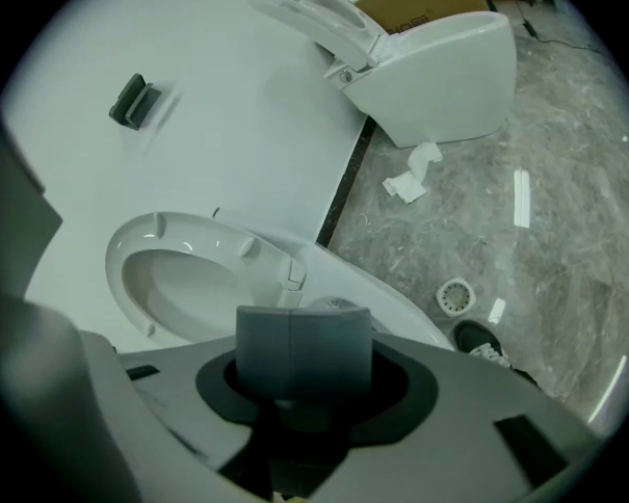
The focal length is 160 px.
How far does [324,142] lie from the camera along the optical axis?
27.53 inches

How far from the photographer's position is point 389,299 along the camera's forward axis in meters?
0.204

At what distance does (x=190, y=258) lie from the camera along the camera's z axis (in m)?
0.295

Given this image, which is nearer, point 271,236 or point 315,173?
point 271,236

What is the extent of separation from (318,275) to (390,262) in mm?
396

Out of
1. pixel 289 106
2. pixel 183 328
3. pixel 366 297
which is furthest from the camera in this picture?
pixel 289 106

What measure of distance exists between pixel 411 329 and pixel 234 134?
2.533ft

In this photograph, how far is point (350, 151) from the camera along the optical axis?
79.4cm

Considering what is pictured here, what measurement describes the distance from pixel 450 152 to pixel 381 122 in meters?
0.330

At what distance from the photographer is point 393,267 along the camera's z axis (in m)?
0.576

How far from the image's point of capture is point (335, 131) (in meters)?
0.704

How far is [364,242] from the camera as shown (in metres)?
0.712

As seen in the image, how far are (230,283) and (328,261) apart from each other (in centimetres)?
22.8

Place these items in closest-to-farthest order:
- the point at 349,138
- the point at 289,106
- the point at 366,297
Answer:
the point at 366,297 < the point at 289,106 < the point at 349,138

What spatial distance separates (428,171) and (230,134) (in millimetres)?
820

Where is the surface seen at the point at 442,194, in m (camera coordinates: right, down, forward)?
(0.488, -0.215, 0.475)

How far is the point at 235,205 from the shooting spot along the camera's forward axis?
585 mm

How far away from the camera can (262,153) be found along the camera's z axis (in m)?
0.572

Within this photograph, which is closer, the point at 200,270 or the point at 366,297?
the point at 366,297

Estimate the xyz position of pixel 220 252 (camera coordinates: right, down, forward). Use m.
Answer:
(-0.177, 0.002, 0.274)

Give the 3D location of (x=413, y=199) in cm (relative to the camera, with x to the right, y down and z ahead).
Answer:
(40.9, -21.7, 56.4)

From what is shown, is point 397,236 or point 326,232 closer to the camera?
point 397,236

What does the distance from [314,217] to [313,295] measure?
552 millimetres
